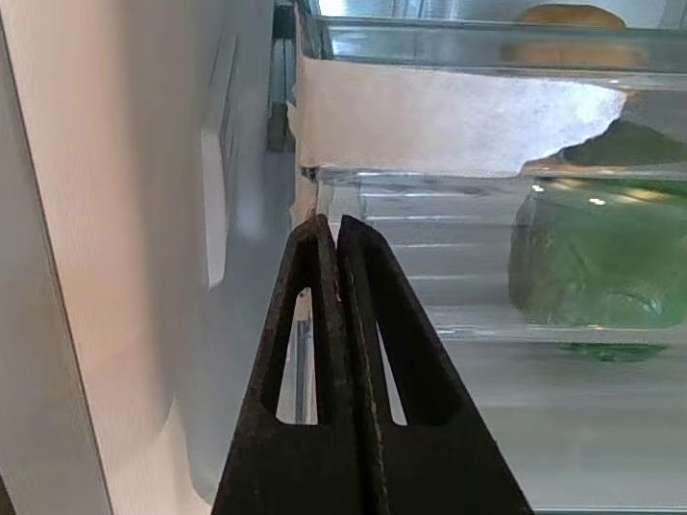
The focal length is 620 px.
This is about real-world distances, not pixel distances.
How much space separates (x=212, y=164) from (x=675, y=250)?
0.482 ft

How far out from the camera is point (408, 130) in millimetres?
111

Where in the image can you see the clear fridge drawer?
(528, 187)

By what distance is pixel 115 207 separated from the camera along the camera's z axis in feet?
0.373

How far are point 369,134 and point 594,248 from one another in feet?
0.400

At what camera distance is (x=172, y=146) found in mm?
128

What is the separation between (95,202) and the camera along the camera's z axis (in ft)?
0.366

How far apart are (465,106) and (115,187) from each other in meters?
0.065

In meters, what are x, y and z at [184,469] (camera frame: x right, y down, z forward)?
(-0.047, 0.063, 0.181)

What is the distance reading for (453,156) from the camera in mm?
114

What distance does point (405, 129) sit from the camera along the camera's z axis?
0.365 ft

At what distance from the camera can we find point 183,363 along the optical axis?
159 millimetres

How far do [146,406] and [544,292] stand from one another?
13.2cm

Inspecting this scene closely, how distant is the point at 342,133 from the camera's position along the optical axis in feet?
0.362

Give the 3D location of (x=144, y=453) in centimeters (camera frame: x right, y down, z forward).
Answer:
(-5.6, 5.5, 16.8)
